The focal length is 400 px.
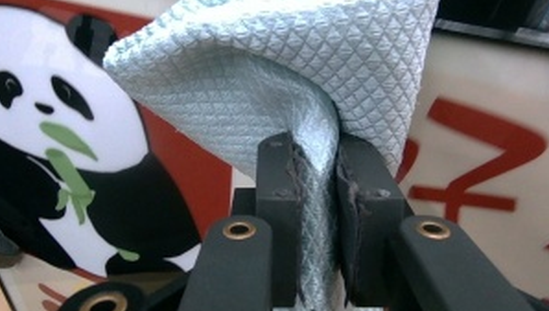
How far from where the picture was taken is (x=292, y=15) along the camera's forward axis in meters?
0.074

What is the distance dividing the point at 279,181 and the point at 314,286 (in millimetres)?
24

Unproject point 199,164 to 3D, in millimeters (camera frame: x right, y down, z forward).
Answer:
(-26, 3, 139)

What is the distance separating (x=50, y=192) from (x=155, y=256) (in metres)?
0.054

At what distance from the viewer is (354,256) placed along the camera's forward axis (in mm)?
76

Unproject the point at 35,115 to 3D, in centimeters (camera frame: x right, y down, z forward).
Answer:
(-9.1, -1.6, 15.3)

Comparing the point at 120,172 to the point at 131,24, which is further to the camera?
the point at 120,172

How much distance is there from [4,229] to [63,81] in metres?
0.113

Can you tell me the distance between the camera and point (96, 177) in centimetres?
16.0

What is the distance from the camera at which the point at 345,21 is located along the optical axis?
0.073 meters

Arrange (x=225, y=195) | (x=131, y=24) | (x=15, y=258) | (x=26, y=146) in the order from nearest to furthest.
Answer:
(x=131, y=24)
(x=225, y=195)
(x=26, y=146)
(x=15, y=258)

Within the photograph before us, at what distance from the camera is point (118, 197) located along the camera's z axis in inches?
6.39

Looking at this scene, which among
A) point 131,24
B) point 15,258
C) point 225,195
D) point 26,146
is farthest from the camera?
point 15,258

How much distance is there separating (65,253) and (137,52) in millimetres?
153

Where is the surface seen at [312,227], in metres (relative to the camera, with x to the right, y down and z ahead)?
(0.008, 0.015, 0.084)

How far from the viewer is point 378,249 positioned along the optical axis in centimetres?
7.5

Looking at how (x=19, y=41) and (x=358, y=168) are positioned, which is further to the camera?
(x=19, y=41)

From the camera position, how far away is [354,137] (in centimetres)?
9.3

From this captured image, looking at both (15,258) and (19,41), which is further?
(15,258)

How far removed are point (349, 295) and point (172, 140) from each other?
8.3 centimetres

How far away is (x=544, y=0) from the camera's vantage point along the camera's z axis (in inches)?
47.40

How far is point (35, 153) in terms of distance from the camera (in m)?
0.165

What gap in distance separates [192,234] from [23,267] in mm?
127
